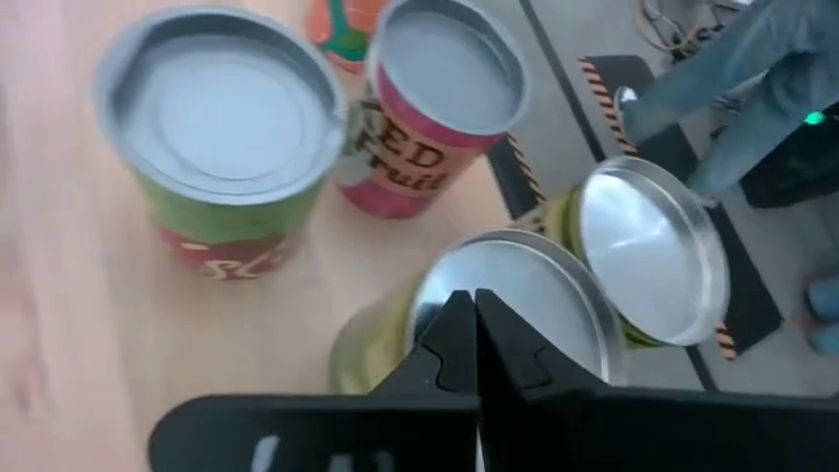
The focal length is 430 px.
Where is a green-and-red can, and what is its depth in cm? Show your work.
Location: (216, 131)
Edges: (137, 183), (334, 74)
Size in the image = sqrt((334 - 137)^2 + (183 - 74)^2) = 225 px
Real size ≈ 6.4 cm
Depth = focal length * real size / size in the image = 430 * 6.4 / 225 = 12.2 cm
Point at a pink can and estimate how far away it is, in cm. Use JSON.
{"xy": [433, 92], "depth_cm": 15.2}
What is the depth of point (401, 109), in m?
0.147
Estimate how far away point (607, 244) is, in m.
0.136
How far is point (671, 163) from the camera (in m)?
1.913
